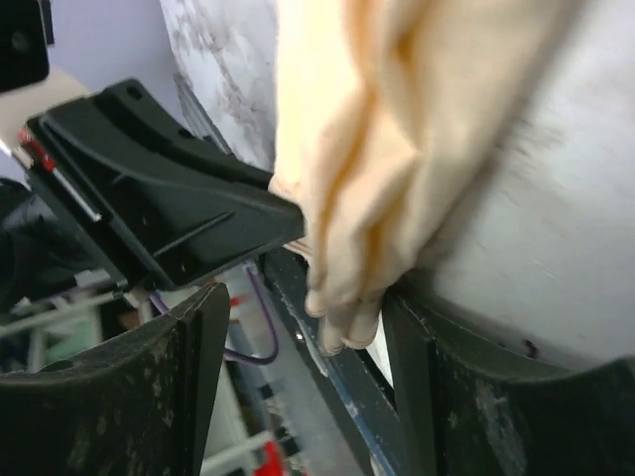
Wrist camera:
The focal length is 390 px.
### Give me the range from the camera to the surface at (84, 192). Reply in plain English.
The distance from the camera to the surface at (84, 192) is 0.175m.

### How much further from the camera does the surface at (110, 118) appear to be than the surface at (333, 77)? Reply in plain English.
Subtracting the depth of the surface at (333, 77) from that of the surface at (110, 118) gives 0.094m.

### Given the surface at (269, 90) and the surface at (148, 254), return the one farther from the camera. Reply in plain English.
Of the surface at (269, 90) and the surface at (148, 254), the more distant from the viewpoint is the surface at (269, 90).

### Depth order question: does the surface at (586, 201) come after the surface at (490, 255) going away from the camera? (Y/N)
N

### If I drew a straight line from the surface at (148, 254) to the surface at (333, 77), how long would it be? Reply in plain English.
distance from the surface at (148, 254) to the surface at (333, 77) is roughly 0.136m

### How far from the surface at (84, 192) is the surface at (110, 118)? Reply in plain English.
The surface at (84, 192) lies at a distance from the surface at (110, 118) of about 0.041m.

